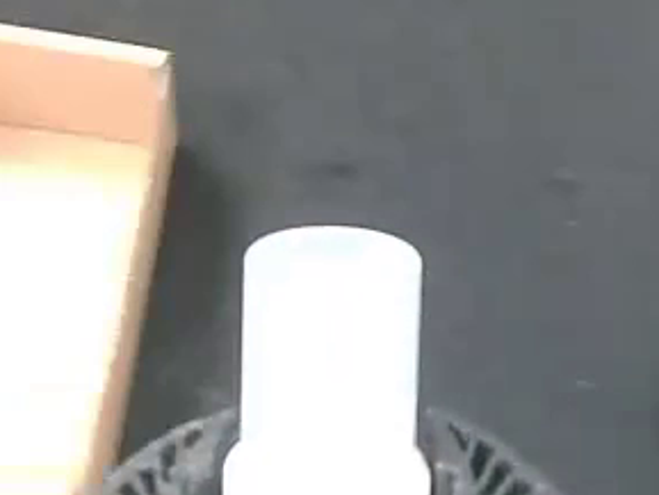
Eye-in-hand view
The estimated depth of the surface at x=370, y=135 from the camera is 378 millimetres.
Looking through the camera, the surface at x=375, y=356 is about 116 millimetres away.
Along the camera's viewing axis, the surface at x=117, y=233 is 357 millimetres out.
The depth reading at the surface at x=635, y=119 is 386 millimetres.
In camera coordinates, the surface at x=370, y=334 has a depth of 116 millimetres.
